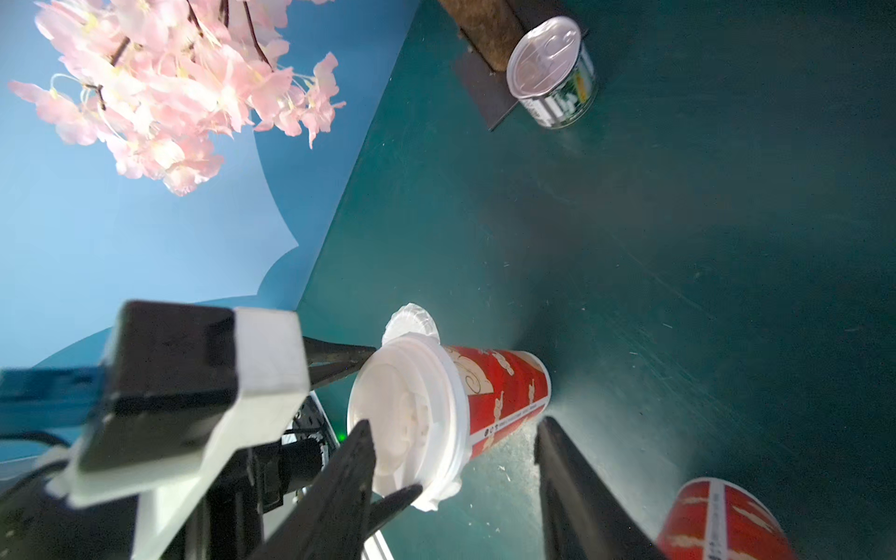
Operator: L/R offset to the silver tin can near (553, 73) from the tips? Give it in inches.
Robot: right: 4
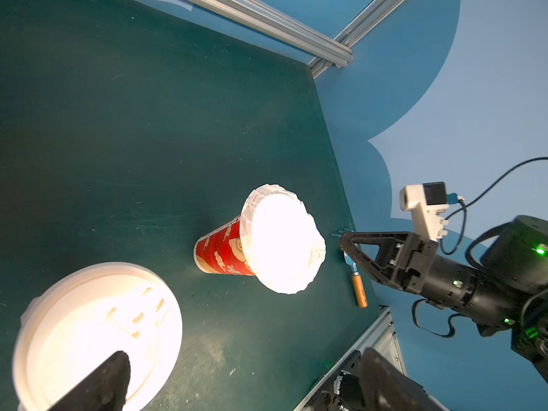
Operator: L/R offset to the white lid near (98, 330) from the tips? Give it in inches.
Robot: left: 3
